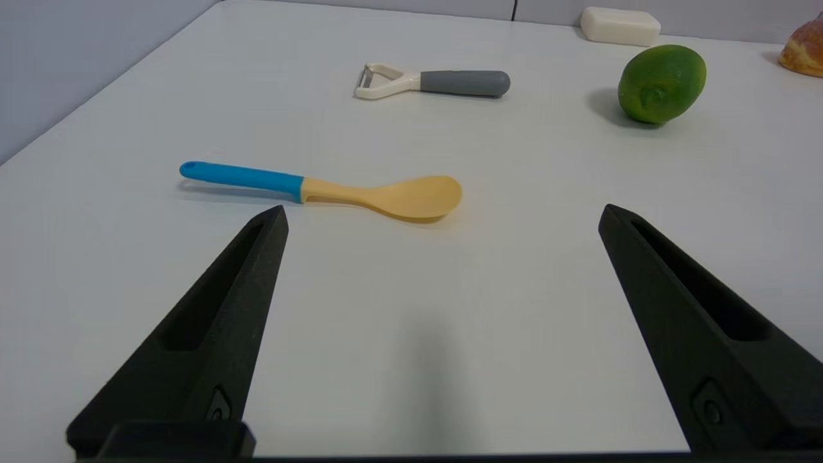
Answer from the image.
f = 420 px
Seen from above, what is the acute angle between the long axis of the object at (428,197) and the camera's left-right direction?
3 degrees
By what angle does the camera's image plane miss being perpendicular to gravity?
46 degrees
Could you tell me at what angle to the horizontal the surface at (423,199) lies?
10 degrees
